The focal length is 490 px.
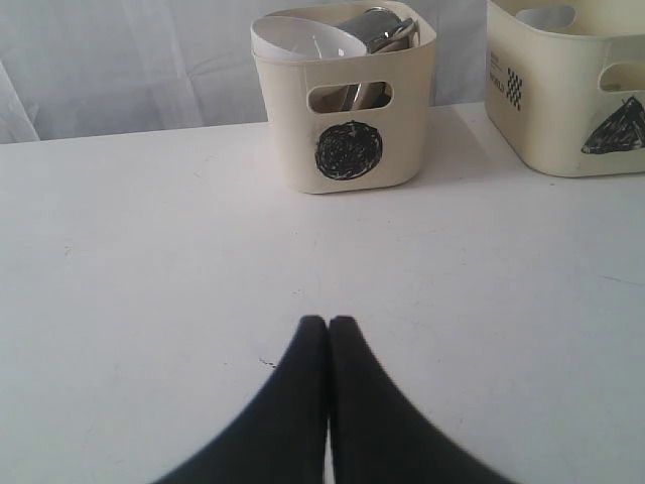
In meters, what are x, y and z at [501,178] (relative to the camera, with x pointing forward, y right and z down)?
(0.572, 0.207, -0.047)

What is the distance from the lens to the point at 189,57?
82.1cm

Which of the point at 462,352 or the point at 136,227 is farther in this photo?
the point at 136,227

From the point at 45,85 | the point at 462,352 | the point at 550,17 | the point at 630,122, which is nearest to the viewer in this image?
the point at 462,352

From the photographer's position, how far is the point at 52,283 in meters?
0.470

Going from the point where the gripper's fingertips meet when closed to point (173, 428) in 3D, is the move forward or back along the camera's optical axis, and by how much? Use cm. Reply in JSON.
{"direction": "forward", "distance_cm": 20.2}

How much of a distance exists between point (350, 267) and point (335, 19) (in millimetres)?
388

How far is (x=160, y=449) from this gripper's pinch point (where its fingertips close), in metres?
0.241

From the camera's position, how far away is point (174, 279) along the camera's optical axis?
0.460 metres

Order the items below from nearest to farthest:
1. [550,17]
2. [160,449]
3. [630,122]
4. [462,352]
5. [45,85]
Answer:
[160,449]
[462,352]
[630,122]
[550,17]
[45,85]

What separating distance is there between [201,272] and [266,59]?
22.4cm

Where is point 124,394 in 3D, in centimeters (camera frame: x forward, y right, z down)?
(34.9, -13.7, 12.2)

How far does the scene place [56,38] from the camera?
82.0 centimetres

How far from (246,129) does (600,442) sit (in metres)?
0.602

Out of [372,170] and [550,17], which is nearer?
[372,170]

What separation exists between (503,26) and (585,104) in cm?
15.4

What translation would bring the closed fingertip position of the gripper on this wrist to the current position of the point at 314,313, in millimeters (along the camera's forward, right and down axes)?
(261, -6, 40)

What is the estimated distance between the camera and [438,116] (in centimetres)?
73.8

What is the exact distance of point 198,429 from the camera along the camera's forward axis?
31.9cm

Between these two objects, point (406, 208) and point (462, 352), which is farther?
point (406, 208)

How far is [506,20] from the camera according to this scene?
58.7 centimetres

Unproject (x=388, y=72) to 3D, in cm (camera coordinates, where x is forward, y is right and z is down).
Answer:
(50.4, 6.9, -14.9)

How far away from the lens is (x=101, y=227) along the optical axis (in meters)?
0.553

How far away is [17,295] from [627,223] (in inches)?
22.67

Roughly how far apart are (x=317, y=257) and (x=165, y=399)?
0.614 feet

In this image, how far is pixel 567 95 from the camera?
1.670 ft

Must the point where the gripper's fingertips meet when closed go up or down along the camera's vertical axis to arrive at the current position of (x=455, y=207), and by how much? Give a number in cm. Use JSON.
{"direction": "up", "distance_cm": 4.5}
